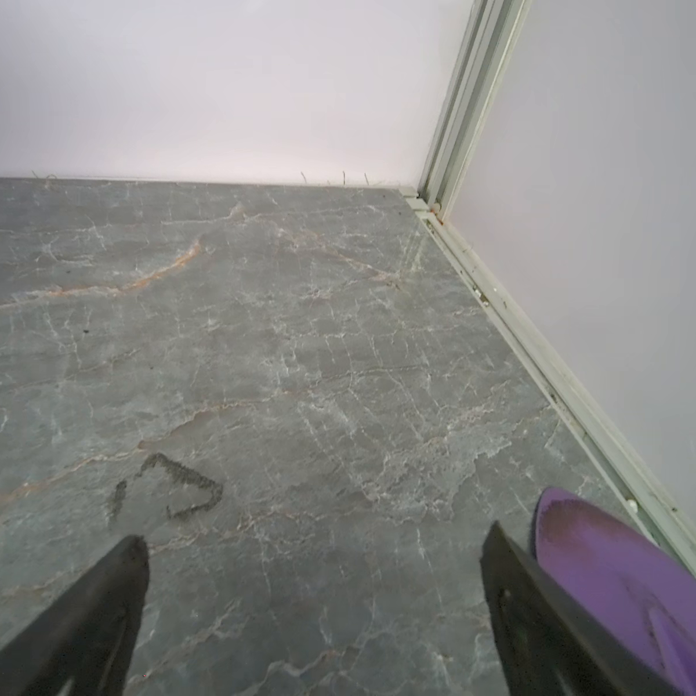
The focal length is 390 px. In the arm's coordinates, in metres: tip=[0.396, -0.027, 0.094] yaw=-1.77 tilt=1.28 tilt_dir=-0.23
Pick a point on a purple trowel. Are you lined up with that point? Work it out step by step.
Purple trowel: at (639, 593)
Spot straight below the gripper: (289, 640)
Gap right in the picture ≈ 0.144 m
Gap up in the picture ≈ 0.014 m
Picture right, in the arm's axes = (cos(yaw), sin(yaw)) = (cos(-1.77), sin(-1.77)) = (-0.198, -0.980)
Picture up, in the arm's axes = (-sin(yaw), cos(yaw)) = (0.980, -0.198)
Move = gap right × picture right + gap up × picture up = 0.144 × (-0.198, -0.980) + 0.014 × (0.980, -0.198) = (-0.015, -0.144) m
Target = tip + move = (0.396, -0.027) + (-0.015, -0.144) = (0.381, -0.171) m
Length of the move = √((-0.015)² + (-0.144)²) = 0.145 m
Lined up (within 0.02 m)? 0.145 ≥ 0.02, so no
